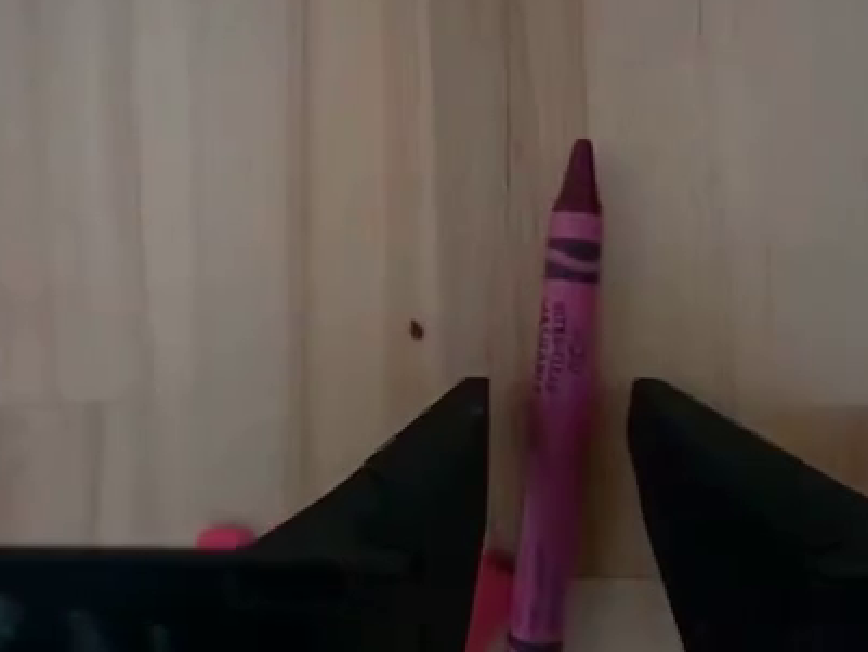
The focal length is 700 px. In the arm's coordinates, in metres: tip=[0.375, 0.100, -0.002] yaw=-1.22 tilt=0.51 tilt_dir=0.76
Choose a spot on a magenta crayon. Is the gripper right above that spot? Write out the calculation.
Magenta crayon: at (563, 308)
Spot straight below the gripper: (569, 414)
Offset right in the picture ~ 0.000 m
Offset up in the picture ~ 0.016 m
Picture right, in the arm's axes = (cos(yaw), sin(yaw)) = (cos(-1.22), sin(-1.22)) = (0.344, -0.939)
Picture up, in the arm's axes = (-sin(yaw), cos(yaw)) = (0.939, 0.344)
Move = offset right * picture right + offset up * picture up = 0.000 * (0.344, -0.939) + 0.016 * (0.939, 0.344) = (0.015, 0.006) m
Target = tip + move = (0.375, 0.100) + (0.015, 0.006) = (0.390, 0.106) m
Length of the move = sqrt(0.015**2 + 0.006**2) = 0.016 m
Lined up (within 0.02 m)? 0.016 < 0.02, so yes
